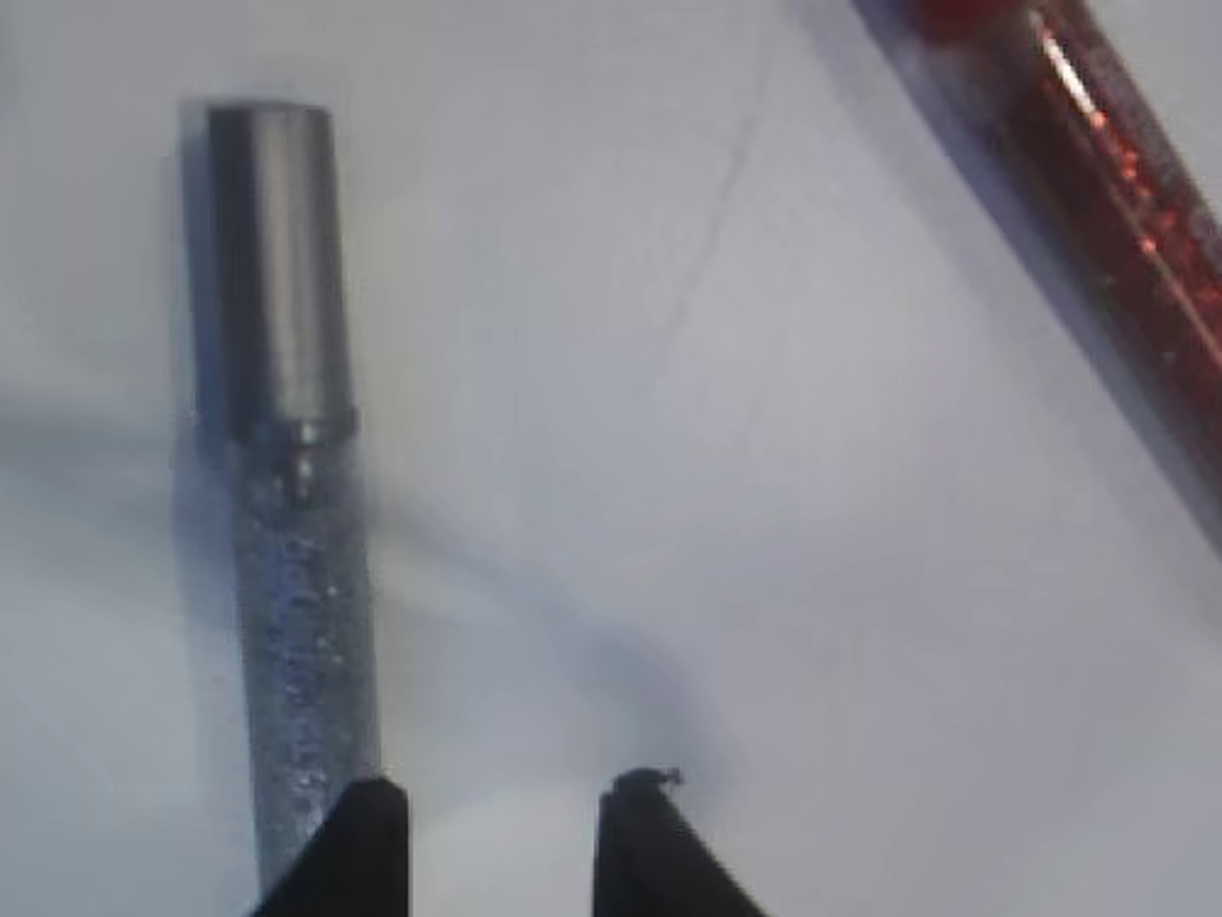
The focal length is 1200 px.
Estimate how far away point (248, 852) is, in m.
0.14
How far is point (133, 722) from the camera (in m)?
0.14
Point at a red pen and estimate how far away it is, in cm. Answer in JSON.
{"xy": [1032, 72], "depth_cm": 12.1}
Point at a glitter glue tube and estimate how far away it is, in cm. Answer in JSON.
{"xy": [299, 526], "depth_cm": 12.7}
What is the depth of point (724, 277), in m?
0.13
